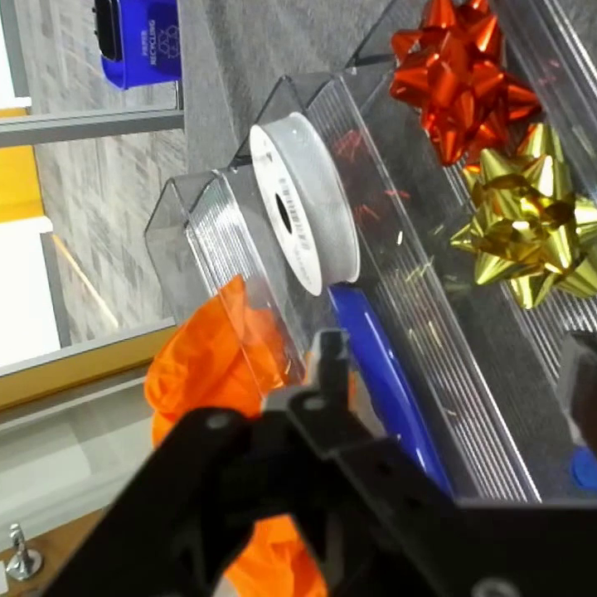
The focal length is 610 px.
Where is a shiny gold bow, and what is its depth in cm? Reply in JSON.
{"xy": [536, 229], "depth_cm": 23.7}
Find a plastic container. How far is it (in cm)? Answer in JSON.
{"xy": [138, 38], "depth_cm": 151.0}
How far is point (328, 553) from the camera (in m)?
0.106
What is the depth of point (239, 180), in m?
0.330
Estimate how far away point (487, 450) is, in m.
0.277
